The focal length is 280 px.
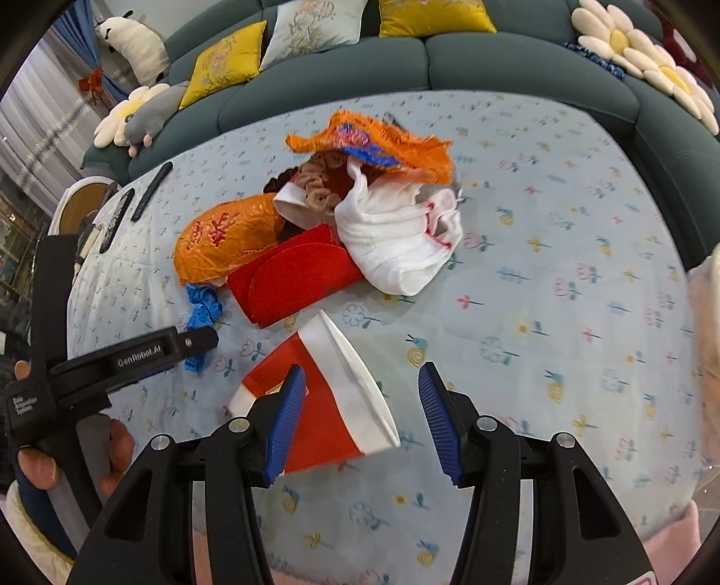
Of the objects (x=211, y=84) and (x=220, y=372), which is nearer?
(x=220, y=372)

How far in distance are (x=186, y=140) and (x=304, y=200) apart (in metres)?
1.021

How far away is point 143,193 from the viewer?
1.456 feet

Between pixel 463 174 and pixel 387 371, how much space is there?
19.4 cm

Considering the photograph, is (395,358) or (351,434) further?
(395,358)

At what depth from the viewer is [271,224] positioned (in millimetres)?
219

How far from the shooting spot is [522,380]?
0.151 meters

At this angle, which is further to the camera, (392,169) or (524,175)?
(524,175)

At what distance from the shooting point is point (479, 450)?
69 mm

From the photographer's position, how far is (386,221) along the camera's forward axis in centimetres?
18.1

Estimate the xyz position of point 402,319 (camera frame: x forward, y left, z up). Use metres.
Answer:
(0.189, -0.027, -0.012)

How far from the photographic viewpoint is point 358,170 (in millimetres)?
171

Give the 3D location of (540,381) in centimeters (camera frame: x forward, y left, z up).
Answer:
(14.7, -11.4, -5.1)

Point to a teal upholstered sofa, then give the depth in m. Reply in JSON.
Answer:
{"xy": [405, 67], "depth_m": 0.556}

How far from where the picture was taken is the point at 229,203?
0.239 meters

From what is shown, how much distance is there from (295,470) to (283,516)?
56 millimetres

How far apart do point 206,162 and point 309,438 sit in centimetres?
47.2

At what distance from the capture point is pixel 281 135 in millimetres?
354
